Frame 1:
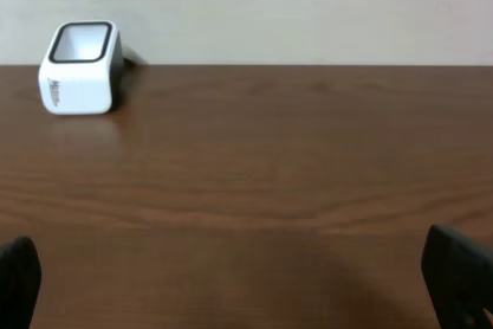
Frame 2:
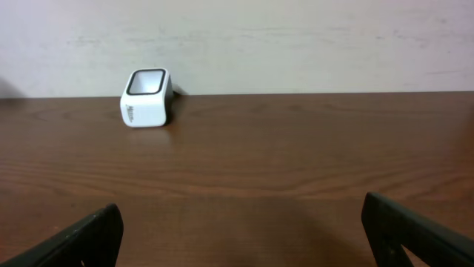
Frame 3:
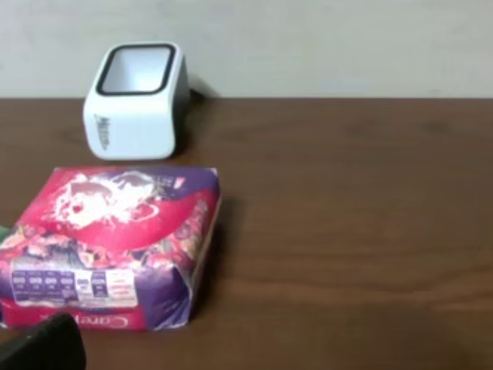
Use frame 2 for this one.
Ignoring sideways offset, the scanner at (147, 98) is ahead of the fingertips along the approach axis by 14.6 inches.
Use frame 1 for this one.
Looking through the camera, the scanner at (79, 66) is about 18.0 inches away.
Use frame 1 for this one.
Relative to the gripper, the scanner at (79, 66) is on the left.
